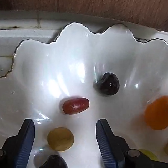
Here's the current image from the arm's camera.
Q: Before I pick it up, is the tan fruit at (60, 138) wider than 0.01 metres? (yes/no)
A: yes
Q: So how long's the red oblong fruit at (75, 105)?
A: about 0.033 metres
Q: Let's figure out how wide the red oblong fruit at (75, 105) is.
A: about 0.019 metres
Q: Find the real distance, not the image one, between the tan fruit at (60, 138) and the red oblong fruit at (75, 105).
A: about 0.044 metres
